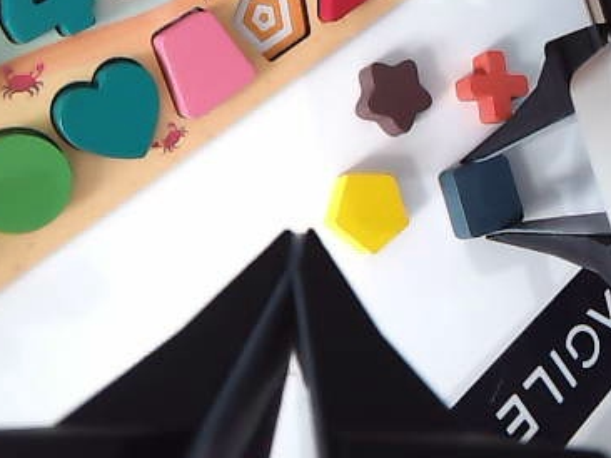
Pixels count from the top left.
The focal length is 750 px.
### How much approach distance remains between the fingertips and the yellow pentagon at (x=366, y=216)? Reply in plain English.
Along the gripper's pointing direction, the yellow pentagon at (x=366, y=216) lies ahead of the fingertips by 15.5 cm.

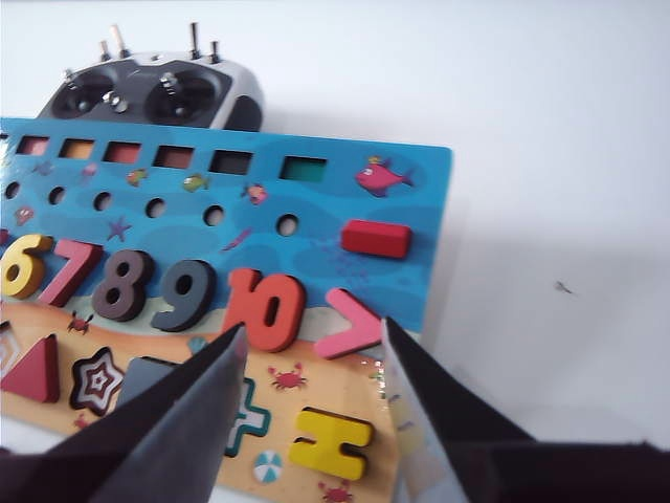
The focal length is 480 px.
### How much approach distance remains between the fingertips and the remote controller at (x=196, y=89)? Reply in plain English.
Along the gripper's pointing direction, the remote controller at (x=196, y=89) lies ahead of the fingertips by 23.9 cm.

